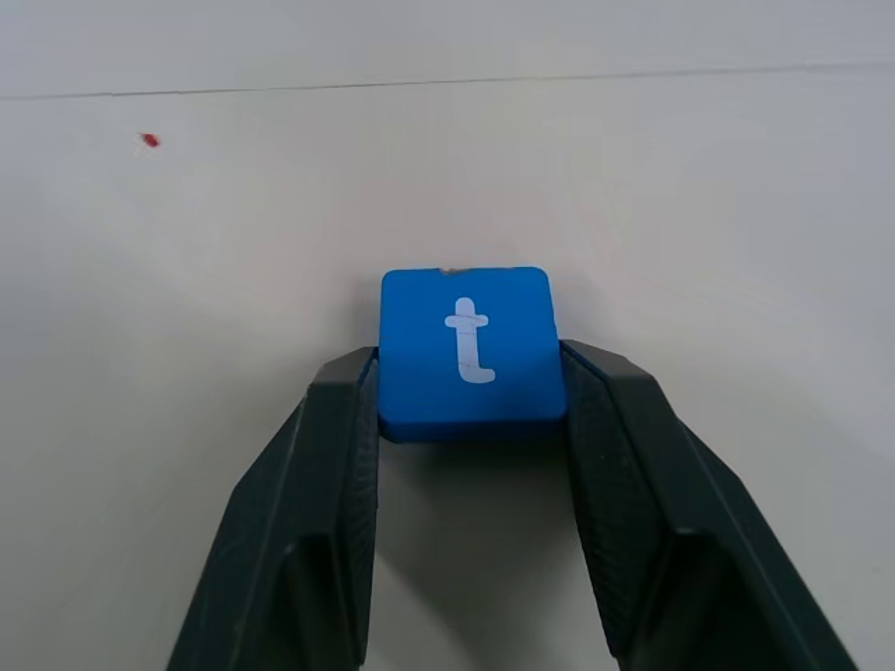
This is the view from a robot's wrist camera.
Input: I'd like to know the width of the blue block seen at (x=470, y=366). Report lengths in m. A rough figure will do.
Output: 0.03m
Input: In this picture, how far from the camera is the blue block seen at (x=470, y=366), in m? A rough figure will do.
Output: 0.09m
